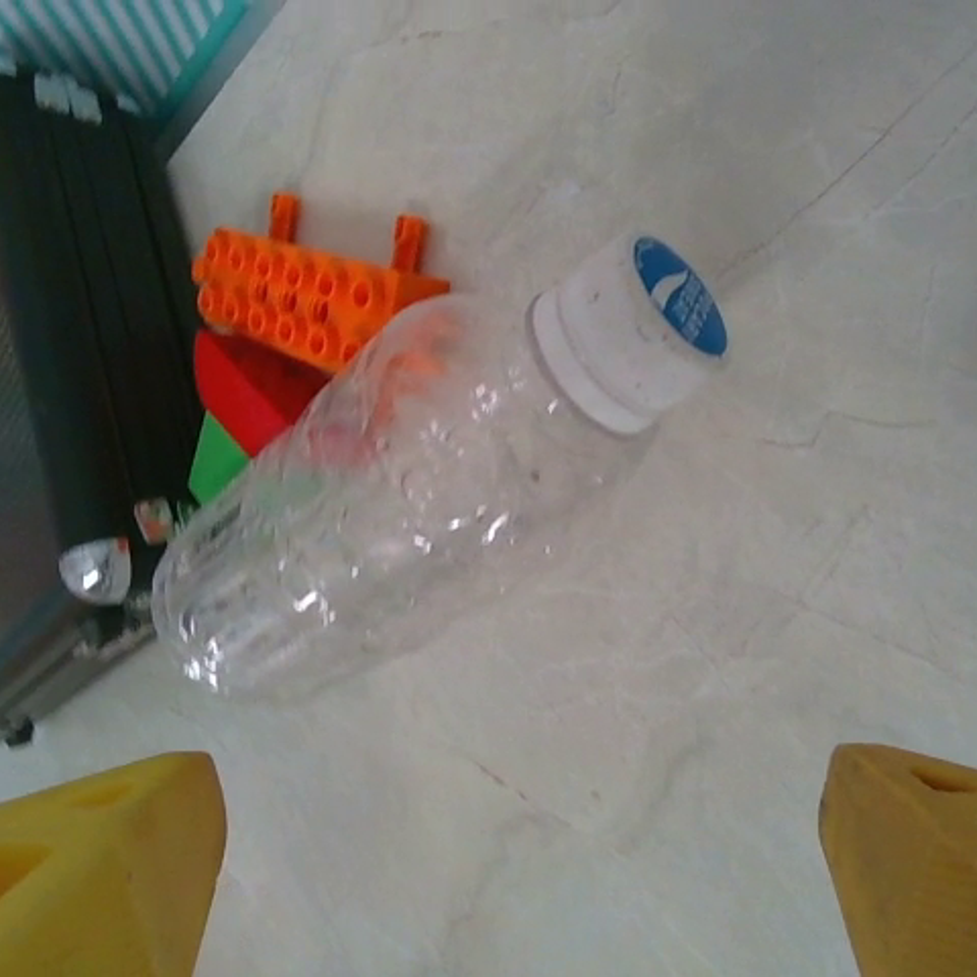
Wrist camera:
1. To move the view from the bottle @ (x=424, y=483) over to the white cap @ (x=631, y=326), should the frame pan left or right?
Right
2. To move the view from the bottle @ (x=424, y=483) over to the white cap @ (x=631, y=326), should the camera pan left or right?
Right
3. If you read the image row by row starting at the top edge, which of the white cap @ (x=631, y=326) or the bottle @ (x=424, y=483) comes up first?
The white cap
